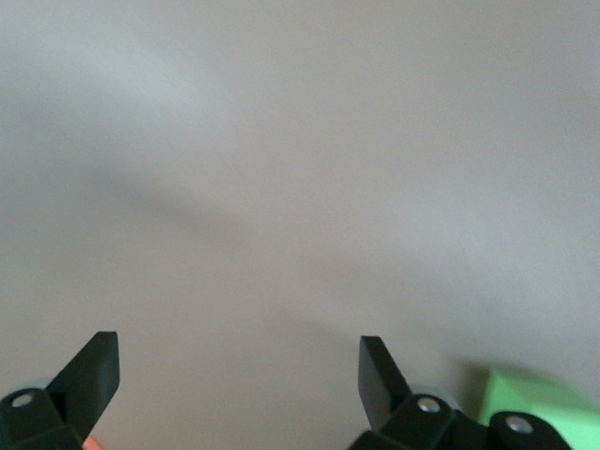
Up or down in my own frame, to aim at the green block at [544, 397]?

Head down to aim at the green block at [544, 397].

Let me know the depth of the green block at [544, 397]. Report lengths in cm.

Maybe 29.1 centimeters.

L/R offset to the green block at [544, 397] from the tips (cm)?

Just about 21.0 centimeters to the right.

